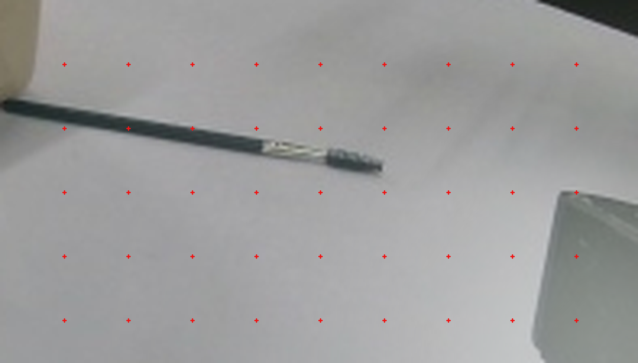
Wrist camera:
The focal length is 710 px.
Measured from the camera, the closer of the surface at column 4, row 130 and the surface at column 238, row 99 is the surface at column 4, row 130.
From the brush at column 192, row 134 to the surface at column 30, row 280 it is 11.3 centimetres.
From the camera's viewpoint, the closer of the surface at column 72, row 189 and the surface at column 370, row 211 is the surface at column 72, row 189.
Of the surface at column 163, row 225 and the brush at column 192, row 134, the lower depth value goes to the surface at column 163, row 225.
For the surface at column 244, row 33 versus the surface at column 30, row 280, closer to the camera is the surface at column 30, row 280.
